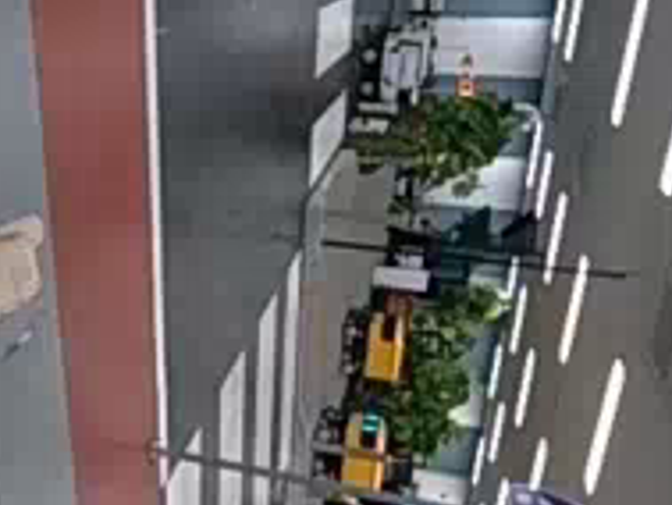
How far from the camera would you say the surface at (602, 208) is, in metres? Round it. About 8.7 m
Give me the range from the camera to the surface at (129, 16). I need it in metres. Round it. About 2.8 m
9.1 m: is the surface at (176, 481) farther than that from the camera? No
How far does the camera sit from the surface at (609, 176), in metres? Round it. About 8.6 m
